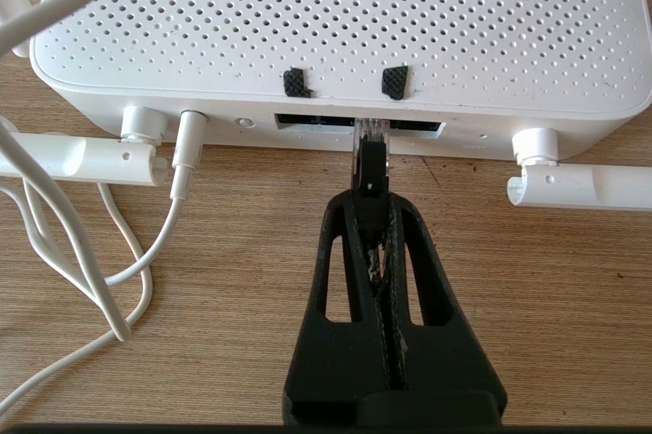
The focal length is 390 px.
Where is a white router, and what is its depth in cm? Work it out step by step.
Location: (500, 79)
Edge pixels: (73, 105), (648, 105)
Size in the image = 648 − 73 = 575 px
Physical size ≈ 20.4 cm
Depth = focal length × physical size / size in the image = 390 × 20.4 / 575 = 13.8 cm
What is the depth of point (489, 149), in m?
0.16
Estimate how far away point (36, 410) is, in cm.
14.1
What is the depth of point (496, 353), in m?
0.15
